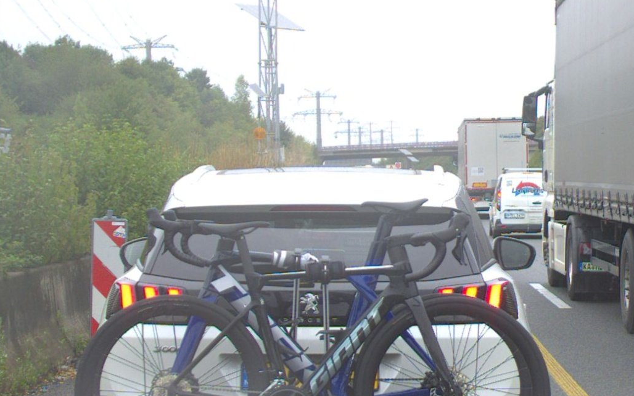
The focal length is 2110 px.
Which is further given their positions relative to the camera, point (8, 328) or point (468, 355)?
point (8, 328)

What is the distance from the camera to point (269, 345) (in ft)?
24.5

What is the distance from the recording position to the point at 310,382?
7.43 m

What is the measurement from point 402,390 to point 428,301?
72 cm

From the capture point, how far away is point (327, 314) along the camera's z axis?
308 inches

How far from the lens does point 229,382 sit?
25.9 ft

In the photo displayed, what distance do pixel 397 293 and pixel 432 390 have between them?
757 millimetres

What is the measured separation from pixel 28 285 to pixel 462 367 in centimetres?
818

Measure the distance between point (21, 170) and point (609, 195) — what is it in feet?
27.6

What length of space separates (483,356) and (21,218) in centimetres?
931

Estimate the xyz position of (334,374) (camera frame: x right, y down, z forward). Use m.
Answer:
(0.06, 0.58, 6.99)

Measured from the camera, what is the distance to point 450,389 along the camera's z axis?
7.44m

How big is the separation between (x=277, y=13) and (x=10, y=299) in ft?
162

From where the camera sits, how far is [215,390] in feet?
25.8

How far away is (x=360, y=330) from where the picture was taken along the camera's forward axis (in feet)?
25.2

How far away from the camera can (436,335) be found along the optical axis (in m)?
7.26

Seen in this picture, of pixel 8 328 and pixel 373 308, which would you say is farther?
pixel 8 328

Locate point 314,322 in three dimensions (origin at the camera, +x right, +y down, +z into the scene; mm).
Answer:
(-10, 452, 7720)

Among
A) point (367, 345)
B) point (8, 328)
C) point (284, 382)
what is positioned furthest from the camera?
point (8, 328)

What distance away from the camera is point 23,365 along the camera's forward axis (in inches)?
565

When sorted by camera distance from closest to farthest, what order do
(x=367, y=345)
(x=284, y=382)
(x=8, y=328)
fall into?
(x=367, y=345), (x=284, y=382), (x=8, y=328)

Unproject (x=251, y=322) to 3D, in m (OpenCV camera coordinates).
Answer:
(-0.23, 0.44, 7.46)
